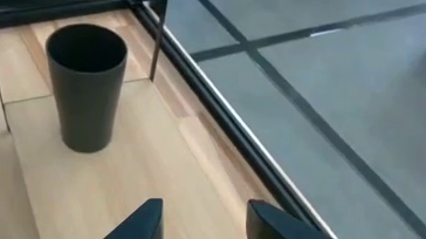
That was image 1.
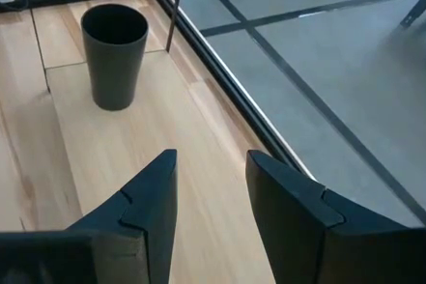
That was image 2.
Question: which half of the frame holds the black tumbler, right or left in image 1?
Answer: left

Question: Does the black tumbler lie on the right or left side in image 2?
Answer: left

